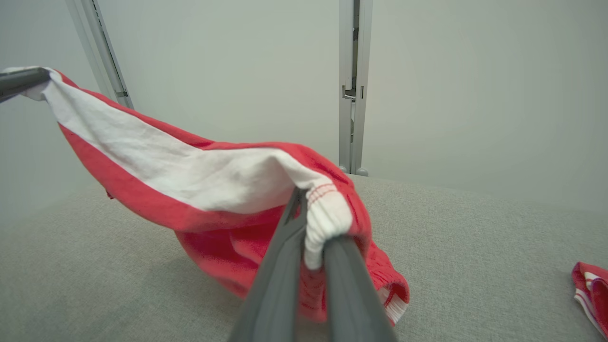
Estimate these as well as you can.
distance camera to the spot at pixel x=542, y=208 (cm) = 37
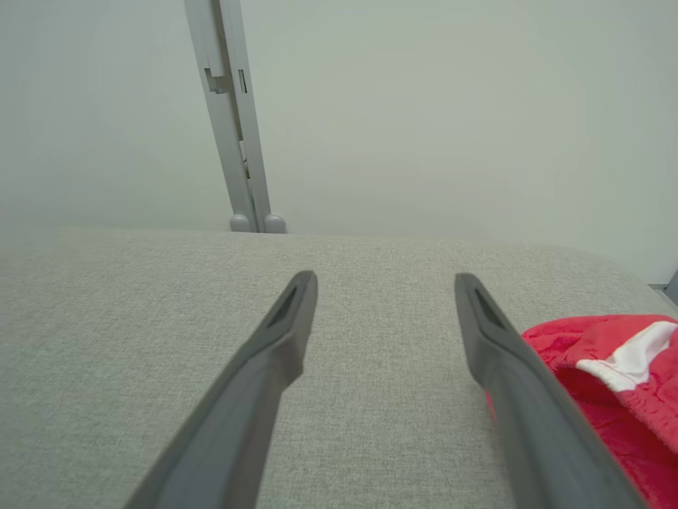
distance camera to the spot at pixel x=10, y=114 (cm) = 64
